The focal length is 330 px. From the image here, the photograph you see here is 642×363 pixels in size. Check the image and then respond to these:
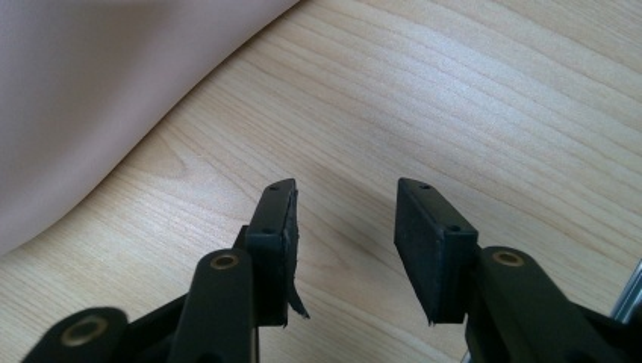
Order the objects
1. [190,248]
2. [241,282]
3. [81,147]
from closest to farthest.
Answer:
[241,282], [81,147], [190,248]

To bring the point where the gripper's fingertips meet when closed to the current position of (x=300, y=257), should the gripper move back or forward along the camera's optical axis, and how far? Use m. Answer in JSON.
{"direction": "forward", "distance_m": 0.026}

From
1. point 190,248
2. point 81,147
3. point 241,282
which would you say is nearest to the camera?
point 241,282

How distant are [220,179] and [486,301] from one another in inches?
4.39

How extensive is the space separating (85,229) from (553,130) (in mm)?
205

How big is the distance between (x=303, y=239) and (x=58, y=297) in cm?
11.1

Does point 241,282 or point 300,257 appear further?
point 300,257

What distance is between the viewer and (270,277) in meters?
0.074

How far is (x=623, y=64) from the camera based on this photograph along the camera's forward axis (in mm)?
136

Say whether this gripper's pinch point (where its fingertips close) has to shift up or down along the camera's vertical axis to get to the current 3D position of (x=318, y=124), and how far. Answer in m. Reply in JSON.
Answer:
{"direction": "up", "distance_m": 0.031}

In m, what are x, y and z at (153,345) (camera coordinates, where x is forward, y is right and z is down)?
(0.061, -0.031, 0.031)

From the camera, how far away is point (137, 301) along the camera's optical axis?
0.141 m

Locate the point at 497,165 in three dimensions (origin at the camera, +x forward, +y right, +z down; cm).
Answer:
(13.7, 7.4, -0.6)

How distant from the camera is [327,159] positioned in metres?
0.140

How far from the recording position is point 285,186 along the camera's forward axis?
0.095m

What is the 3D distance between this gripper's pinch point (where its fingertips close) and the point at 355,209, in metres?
0.028

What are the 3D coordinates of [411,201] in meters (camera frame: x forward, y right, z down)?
(0.089, 0.024, 0.006)

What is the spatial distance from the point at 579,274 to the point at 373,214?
0.286 feet

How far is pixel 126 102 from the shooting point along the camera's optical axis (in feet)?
0.392

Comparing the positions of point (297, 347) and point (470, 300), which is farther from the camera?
point (297, 347)

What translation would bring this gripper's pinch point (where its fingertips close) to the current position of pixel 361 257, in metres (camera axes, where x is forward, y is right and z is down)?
(0.025, 0.008, 0.026)

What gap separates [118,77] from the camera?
11.0 centimetres

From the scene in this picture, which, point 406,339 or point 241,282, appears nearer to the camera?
point 241,282

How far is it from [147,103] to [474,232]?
0.399 feet

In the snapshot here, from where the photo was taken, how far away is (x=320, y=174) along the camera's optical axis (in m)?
0.140

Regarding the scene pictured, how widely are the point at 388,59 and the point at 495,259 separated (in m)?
0.100

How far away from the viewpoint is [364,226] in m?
0.138
